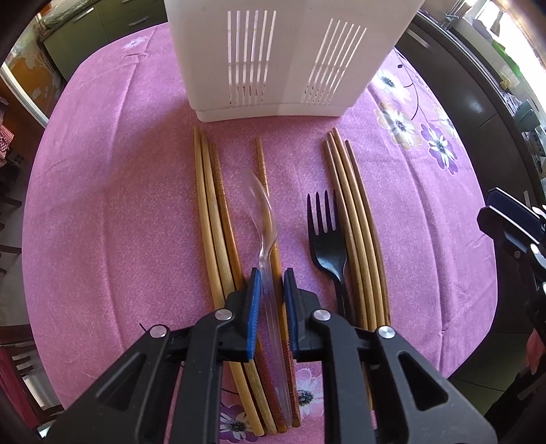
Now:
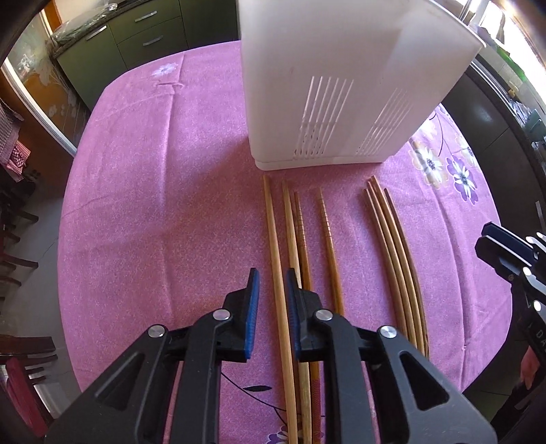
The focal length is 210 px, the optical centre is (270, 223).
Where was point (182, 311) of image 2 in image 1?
[113, 265]
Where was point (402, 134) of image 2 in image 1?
[355, 79]
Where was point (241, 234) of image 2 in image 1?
[173, 184]
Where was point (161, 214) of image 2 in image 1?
[106, 170]
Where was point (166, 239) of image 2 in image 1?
[107, 193]
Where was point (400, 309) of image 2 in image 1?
[358, 280]
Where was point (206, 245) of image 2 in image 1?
[140, 196]
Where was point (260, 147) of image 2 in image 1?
[193, 93]
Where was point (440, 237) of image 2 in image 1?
[409, 200]
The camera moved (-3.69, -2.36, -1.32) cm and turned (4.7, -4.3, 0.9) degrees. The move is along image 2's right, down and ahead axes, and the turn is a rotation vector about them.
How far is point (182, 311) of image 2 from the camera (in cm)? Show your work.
Same point in image 1: (113, 265)
Lens distortion: too large to triangulate
Depth by eye ≈ 13.6 cm
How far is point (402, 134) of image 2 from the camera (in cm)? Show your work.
Same point in image 1: (355, 79)
Lens distortion: too large to triangulate
Depth by eye ≈ 13.4 cm
